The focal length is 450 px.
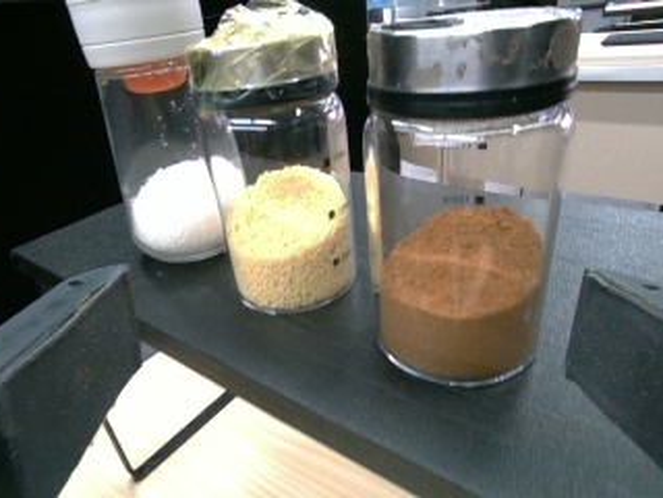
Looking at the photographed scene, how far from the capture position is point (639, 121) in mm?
1308

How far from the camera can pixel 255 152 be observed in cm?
16.1

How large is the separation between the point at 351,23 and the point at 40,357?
134.1cm

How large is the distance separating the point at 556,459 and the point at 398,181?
87 mm

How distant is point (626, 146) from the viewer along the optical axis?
1.35 meters

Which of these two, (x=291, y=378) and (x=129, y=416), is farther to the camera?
(x=129, y=416)

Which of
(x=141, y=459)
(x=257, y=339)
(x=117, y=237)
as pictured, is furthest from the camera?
(x=141, y=459)

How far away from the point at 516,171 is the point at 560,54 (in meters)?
0.03

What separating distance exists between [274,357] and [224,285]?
6.1cm

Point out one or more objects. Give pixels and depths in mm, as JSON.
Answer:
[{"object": "steel lid", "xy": [473, 54], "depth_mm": 102}]

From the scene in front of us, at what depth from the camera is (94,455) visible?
0.40m

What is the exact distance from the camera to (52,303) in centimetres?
7.4

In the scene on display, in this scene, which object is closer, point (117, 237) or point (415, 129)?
point (415, 129)

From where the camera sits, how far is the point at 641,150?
52.46 inches

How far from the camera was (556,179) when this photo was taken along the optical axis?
12.5 centimetres

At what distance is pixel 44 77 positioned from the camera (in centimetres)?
75.5

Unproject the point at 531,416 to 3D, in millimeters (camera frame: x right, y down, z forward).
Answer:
(60, 50, 138)

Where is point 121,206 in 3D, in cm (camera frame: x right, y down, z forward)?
(-15.7, -3.2, 32.7)
